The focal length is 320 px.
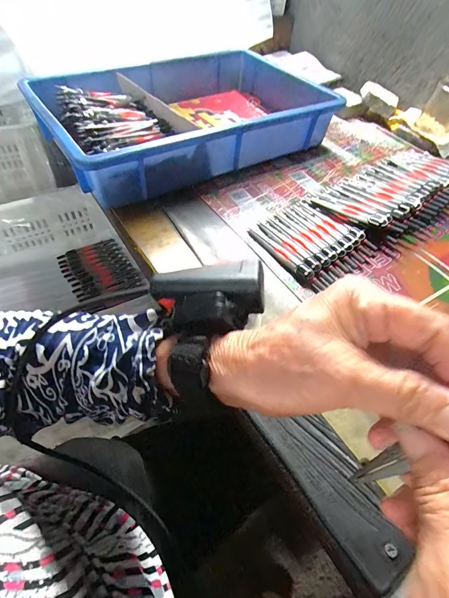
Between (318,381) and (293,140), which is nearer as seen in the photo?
(318,381)

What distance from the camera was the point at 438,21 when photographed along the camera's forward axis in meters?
0.534

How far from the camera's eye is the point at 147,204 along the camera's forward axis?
16.64 inches

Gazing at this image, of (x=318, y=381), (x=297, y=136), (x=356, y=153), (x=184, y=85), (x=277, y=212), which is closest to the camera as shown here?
(x=318, y=381)

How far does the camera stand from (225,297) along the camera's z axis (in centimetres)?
18.1

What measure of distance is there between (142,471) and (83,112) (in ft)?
1.560

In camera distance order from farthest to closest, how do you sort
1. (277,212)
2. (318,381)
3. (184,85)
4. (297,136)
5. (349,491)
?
(184,85) > (297,136) > (277,212) > (349,491) > (318,381)

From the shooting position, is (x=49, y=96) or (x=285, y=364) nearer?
(x=285, y=364)

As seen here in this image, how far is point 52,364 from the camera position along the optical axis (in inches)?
8.43

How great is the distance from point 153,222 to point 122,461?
0.919 ft

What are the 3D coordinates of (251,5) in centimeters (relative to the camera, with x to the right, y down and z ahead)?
(6.0, -65.6, 70.4)

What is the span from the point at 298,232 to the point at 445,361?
0.294m

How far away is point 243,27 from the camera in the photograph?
0.772 m

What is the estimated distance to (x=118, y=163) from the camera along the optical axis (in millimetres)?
361

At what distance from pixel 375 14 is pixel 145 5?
0.439m

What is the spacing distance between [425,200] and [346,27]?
491 mm

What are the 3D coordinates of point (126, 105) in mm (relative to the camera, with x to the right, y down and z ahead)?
(-147, -291, 472)

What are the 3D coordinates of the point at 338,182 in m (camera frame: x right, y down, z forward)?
(0.176, -0.179, 0.486)

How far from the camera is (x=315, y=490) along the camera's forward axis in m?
0.226

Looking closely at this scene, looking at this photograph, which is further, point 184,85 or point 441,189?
point 184,85

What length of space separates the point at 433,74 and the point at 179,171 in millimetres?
517

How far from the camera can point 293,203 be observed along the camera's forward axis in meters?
0.455

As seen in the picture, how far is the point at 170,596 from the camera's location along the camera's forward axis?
272 mm
